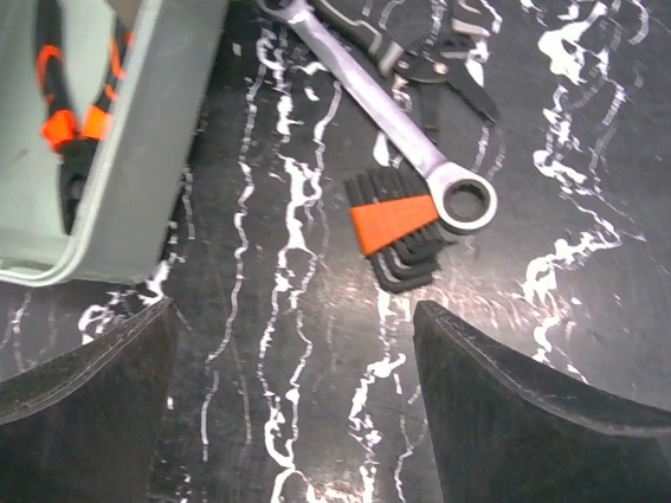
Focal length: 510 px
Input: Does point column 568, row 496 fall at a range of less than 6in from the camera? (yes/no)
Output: yes
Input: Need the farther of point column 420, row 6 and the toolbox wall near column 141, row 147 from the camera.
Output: Looks like point column 420, row 6.
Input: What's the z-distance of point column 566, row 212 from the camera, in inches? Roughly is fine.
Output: Roughly 12in.
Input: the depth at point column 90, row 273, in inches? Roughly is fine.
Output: It's 10in away.
